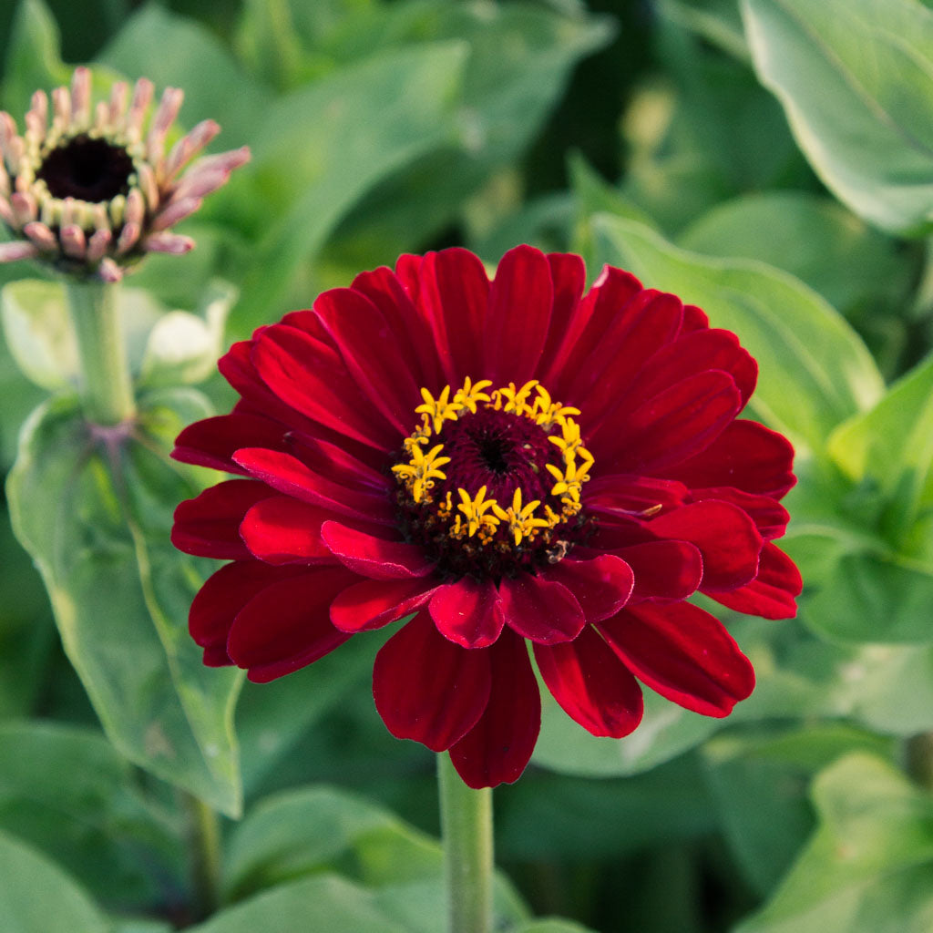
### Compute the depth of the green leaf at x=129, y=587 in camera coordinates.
around 0.244 m

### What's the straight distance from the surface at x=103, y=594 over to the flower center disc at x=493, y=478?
around 0.063 m

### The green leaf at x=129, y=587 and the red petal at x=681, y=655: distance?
around 0.087 m

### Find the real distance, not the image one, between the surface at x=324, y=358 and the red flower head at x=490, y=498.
around 0.026 m

